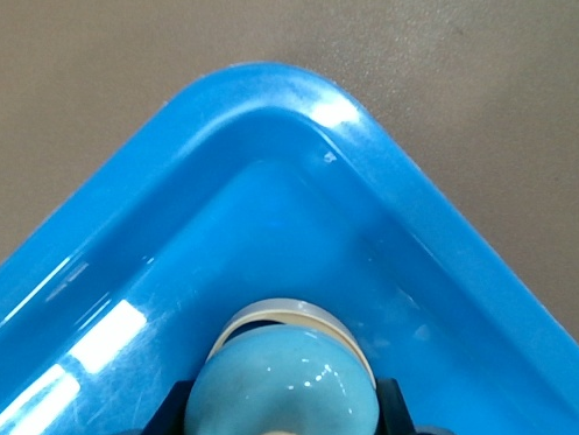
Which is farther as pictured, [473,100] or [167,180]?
[473,100]

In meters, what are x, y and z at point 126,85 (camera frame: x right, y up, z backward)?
(-0.055, 0.044, -0.157)

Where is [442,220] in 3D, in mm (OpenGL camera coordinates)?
(44, -1, -127)

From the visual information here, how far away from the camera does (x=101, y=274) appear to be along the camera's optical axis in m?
0.14

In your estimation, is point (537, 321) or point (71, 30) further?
point (71, 30)

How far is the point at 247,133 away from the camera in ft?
0.44

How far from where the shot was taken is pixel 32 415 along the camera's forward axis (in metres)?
0.16

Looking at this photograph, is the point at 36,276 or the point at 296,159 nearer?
the point at 36,276

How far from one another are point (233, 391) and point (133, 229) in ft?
0.18

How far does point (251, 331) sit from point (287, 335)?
0.01 m

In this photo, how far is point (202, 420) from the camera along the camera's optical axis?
0.12 m

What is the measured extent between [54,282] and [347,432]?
0.293 ft

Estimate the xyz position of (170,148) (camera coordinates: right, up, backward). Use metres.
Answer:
(-0.032, 0.018, -0.124)

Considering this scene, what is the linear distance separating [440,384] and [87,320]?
0.412 feet

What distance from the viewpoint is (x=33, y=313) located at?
0.13m

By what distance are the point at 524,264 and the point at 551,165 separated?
0.04m

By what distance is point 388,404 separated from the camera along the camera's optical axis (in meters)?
0.13

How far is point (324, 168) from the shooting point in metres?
0.14

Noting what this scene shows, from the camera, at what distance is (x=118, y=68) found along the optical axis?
0.16 metres

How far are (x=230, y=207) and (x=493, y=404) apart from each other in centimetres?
11.9

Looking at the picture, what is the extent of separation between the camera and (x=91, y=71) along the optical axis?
0.514 ft
